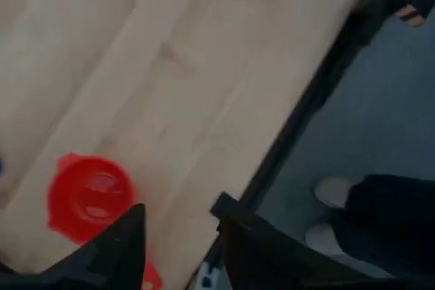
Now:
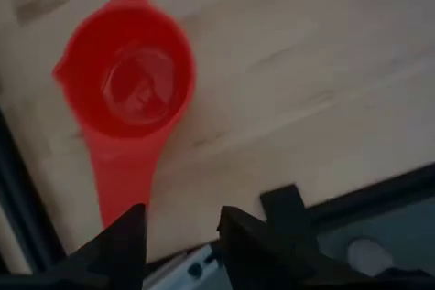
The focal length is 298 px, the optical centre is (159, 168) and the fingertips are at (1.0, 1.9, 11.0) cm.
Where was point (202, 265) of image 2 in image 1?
[209, 276]
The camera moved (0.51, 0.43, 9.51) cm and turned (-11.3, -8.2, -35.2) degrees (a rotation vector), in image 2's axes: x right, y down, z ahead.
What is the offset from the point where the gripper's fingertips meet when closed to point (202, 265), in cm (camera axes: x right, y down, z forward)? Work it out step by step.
Same point in image 1: (209, 276)
Lens distortion: small
With the camera's turn undone = (209, 276) rotated by (11.3, 8.2, 35.2) degrees = (195, 239)
Shift in y = 239 - 265 = -26 px
Pixels from centre = 239 - 168 = 71 px
Depth = (focal length * move down - pixels from centre * move ahead) / shift = (298 * 0.43 - 71 * 9.51) / (-26) = (128.14 - 675.21) / (-26) = -547.07 / (-26) = 21.0 cm
Right of the camera = (x - centre x) * depth / focal length = (202 - 159) * 21.0 / 298 = 3.0 cm
Down from the camera = (y - centre y) * depth / focal length = (265 - 168) * 21.0 / 298 = 6.8 cm
Offset = (right, down, depth) - fingertips = (3.0, 6.8, 21.0) - (1.0, 1.9, 11.0) = (2.0, 4.9, 10.0) cm
Between the fingers? no
